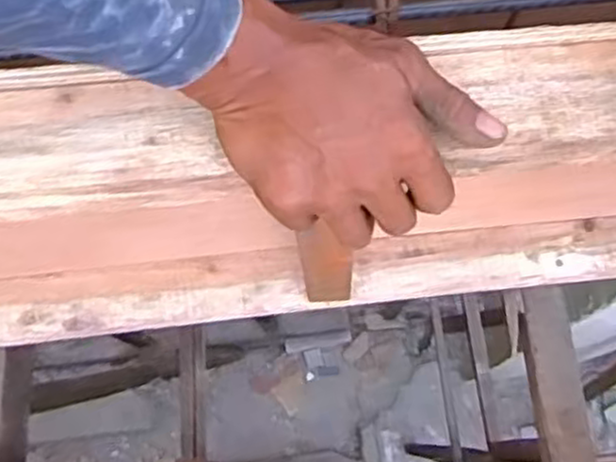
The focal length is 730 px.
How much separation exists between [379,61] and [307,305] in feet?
1.408

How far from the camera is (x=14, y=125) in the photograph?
1.241ft

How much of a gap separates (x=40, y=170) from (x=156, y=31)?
11.1cm

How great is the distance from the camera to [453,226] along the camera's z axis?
0.744 meters

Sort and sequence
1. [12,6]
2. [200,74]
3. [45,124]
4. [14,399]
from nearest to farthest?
[12,6]
[200,74]
[45,124]
[14,399]

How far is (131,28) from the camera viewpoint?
0.294 meters

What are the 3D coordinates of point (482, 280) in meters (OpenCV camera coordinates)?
(0.172, 0.047, 0.721)

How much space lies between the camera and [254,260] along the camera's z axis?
739 mm

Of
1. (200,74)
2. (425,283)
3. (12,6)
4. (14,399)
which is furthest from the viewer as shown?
(14,399)

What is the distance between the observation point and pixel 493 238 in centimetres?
73.7

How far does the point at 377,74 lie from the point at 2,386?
1.968 ft

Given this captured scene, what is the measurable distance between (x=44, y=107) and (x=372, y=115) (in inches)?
6.77

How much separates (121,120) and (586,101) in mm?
239

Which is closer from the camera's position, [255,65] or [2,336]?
[255,65]

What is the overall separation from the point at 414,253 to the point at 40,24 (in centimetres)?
50.9

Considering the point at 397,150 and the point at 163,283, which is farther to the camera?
the point at 163,283

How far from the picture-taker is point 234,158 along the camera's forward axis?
1.151 ft

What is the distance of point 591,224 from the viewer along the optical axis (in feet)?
2.408

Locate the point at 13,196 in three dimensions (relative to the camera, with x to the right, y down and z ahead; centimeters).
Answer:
(-14.3, -1.8, 36.8)

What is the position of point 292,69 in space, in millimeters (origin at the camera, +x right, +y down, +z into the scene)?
(-7, -74, 328)

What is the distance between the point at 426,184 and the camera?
351 millimetres

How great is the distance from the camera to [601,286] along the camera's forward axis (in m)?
1.585

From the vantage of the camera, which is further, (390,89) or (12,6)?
(390,89)
